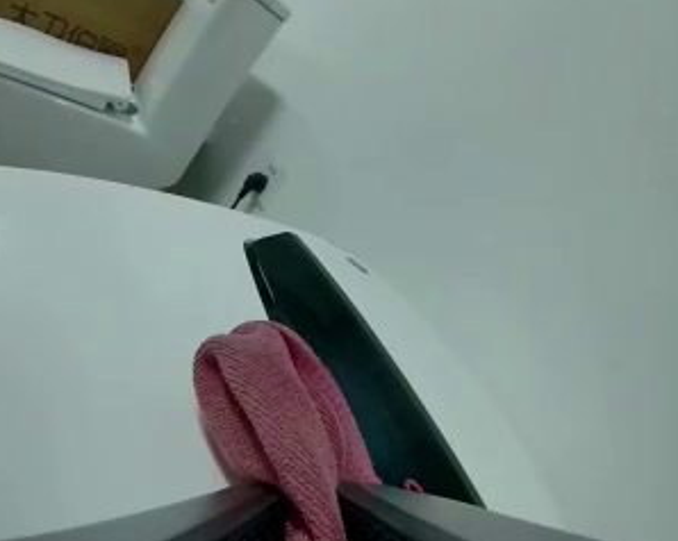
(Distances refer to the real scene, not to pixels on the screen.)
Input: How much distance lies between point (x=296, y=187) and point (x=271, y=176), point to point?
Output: 8.3 centimetres
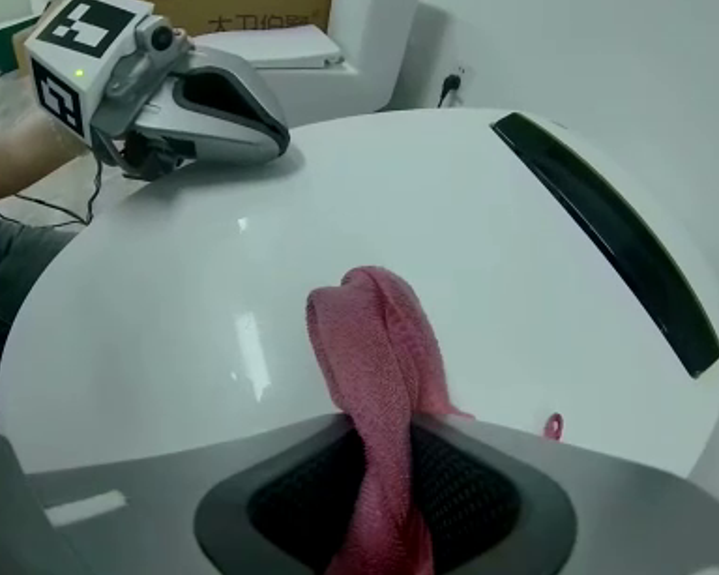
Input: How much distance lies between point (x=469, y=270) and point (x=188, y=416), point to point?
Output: 17.4 centimetres
